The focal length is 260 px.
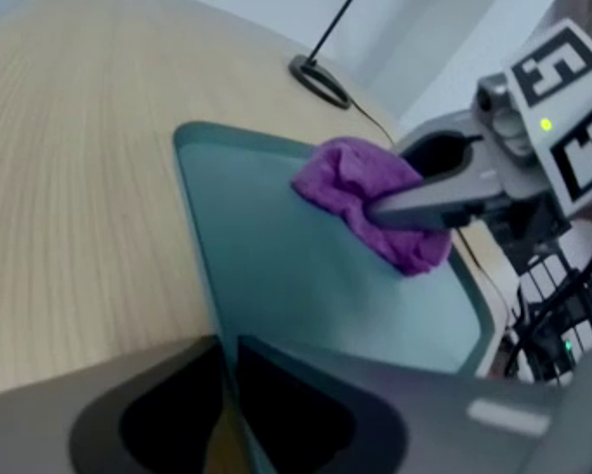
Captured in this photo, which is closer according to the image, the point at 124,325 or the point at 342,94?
the point at 124,325

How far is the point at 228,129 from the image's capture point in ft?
0.612

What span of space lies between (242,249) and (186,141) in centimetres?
8.6

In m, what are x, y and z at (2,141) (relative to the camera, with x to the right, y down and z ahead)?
(-0.141, -0.047, 0.070)

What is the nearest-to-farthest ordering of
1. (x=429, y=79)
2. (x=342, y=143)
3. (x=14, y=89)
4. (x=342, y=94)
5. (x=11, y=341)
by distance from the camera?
(x=11, y=341) → (x=14, y=89) → (x=342, y=143) → (x=342, y=94) → (x=429, y=79)

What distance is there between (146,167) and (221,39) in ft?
1.252

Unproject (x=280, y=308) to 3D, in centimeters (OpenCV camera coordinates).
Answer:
(-0.8, 4.1, 15.2)

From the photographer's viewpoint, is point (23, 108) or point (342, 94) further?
point (342, 94)

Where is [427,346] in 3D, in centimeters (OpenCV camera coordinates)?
(11.2, 8.9, 21.6)

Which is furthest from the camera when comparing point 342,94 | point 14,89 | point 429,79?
point 429,79

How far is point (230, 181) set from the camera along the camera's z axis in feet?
0.545

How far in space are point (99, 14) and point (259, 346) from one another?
0.402 meters

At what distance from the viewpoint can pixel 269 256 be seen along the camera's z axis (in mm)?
162

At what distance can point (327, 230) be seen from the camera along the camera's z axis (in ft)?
0.655

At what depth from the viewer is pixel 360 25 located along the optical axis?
857 mm

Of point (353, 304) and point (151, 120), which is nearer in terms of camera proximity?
point (151, 120)

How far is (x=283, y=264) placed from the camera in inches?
6.50

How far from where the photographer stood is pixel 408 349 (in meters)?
0.201

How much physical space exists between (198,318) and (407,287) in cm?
18.2

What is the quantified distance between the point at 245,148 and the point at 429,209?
0.462ft

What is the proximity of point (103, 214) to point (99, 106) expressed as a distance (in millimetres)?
91

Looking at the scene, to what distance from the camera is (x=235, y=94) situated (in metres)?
0.252

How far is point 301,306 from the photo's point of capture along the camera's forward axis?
161 mm
